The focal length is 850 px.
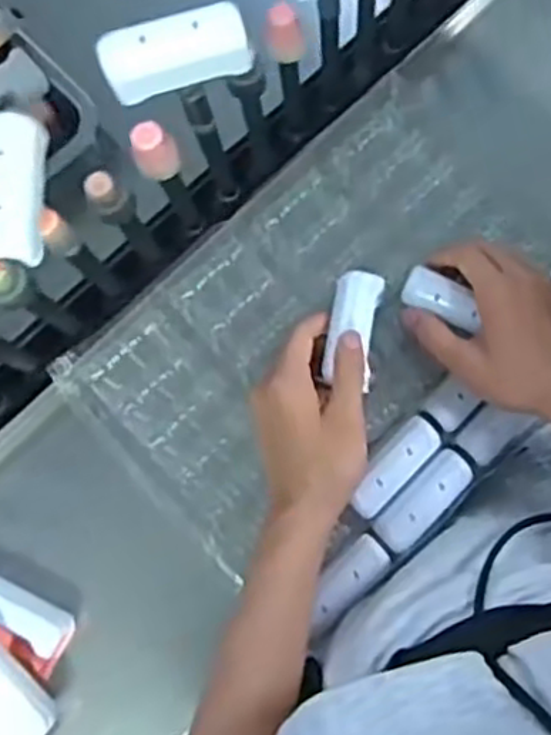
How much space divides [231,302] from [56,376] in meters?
0.13

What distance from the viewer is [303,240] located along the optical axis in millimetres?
673

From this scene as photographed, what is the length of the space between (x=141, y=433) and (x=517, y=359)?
27.6cm

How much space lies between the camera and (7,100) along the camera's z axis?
2.250 feet

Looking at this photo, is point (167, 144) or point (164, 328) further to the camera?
point (164, 328)

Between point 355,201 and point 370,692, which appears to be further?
point 355,201

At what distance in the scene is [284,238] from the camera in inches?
26.53

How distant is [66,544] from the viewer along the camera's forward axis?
67.7 cm

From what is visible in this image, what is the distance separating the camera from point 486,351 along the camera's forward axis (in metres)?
0.57

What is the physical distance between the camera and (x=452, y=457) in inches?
24.08

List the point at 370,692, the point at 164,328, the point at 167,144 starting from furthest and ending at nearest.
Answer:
the point at 164,328 → the point at 167,144 → the point at 370,692

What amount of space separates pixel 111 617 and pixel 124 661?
0.098ft

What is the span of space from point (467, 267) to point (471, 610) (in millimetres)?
217

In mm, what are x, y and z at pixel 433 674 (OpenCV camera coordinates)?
(80, 145, 450)

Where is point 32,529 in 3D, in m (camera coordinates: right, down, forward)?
(-0.168, 0.106, 0.682)

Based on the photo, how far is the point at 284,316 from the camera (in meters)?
0.66

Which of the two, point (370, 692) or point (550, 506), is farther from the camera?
point (550, 506)

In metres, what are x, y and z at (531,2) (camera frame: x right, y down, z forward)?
(0.232, -0.332, 0.709)

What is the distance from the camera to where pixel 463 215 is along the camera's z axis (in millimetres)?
659

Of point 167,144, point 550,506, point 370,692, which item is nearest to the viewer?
point 370,692

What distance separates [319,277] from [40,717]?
1.103 feet

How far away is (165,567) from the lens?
66.0cm

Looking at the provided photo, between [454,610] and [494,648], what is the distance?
0.05 meters
